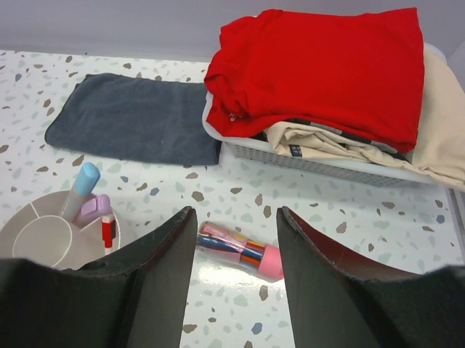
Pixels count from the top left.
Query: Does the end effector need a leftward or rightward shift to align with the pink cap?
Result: Right.
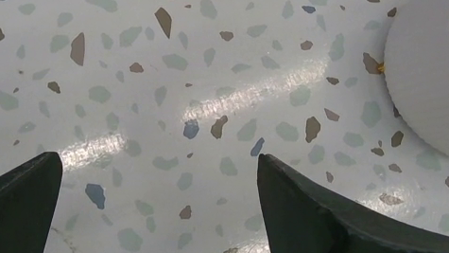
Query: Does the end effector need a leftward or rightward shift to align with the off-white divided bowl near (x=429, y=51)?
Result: Right.
